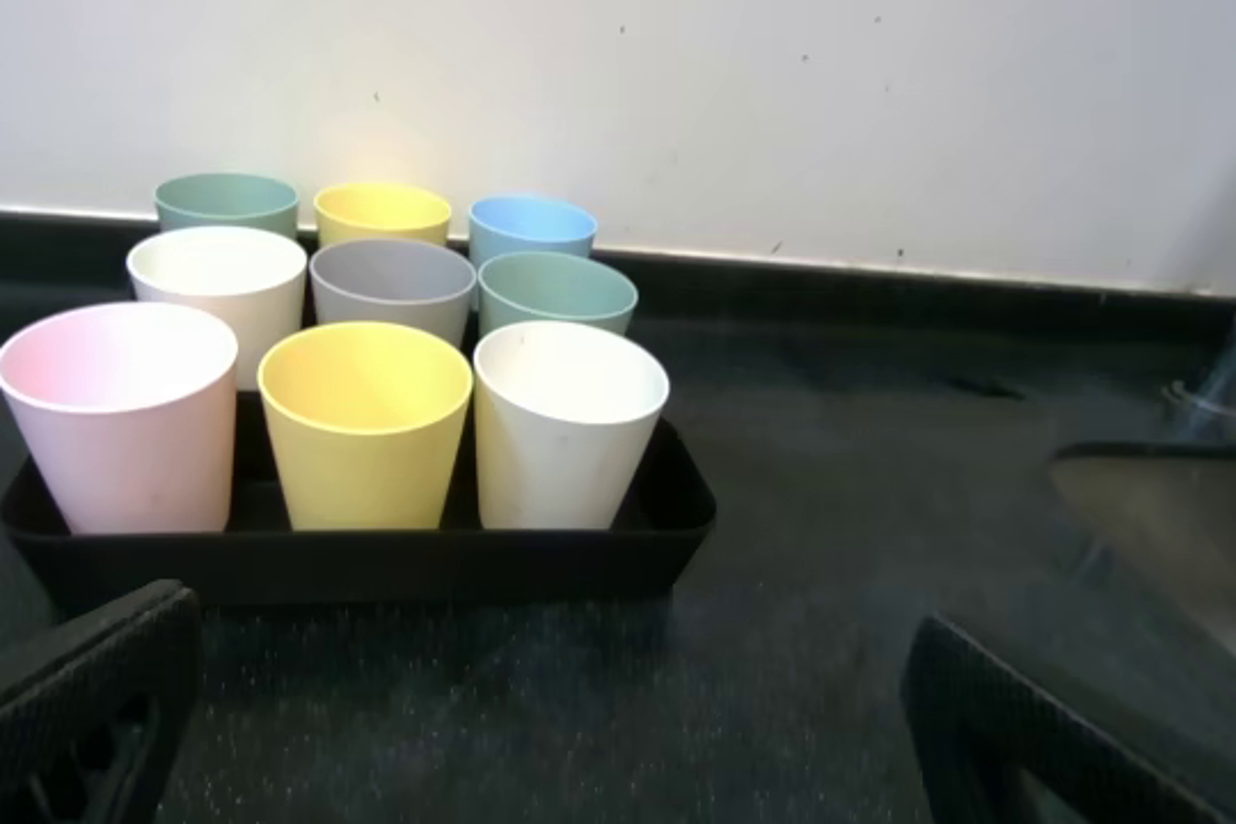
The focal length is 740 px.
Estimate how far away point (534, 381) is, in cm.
31.1
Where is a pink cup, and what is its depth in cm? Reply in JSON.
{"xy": [122, 413], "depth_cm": 22.5}
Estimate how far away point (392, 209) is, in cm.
44.7
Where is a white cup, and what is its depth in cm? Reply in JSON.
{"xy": [571, 424], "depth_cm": 25.1}
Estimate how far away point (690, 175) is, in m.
0.497
